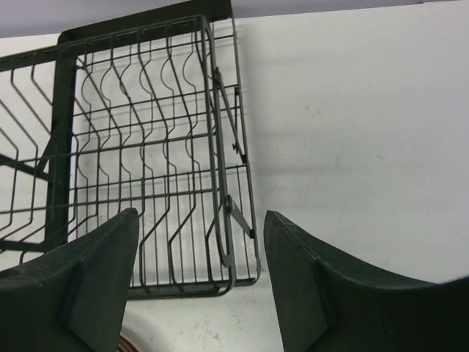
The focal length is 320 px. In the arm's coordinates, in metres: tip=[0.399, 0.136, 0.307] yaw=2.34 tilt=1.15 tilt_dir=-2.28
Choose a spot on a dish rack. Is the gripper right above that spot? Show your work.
Dish rack: at (86, 127)
Spot straight below the gripper: (250, 246)
Error right in the image ≈ -0.261 m
Error up in the image ≈ 0.194 m
Image right, in the arm's axes = (cos(yaw), sin(yaw)) = (cos(2.34), sin(2.34)) = (-0.696, 0.718)
Image up, in the arm's axes = (-sin(yaw), cos(yaw)) = (-0.718, -0.696)
Move = error right × image right + error up × image up = -0.261 × (-0.696, 0.718) + 0.194 × (-0.718, -0.696) = (0.042, -0.322) m
New position = tip + move = (0.399, 0.136) + (0.042, -0.322) = (0.441, -0.186) m
Length of the move = √(0.042² + (-0.322)²) = 0.325 m
Lined up (within 0.02 m)? 0.325 ≥ 0.02, so no
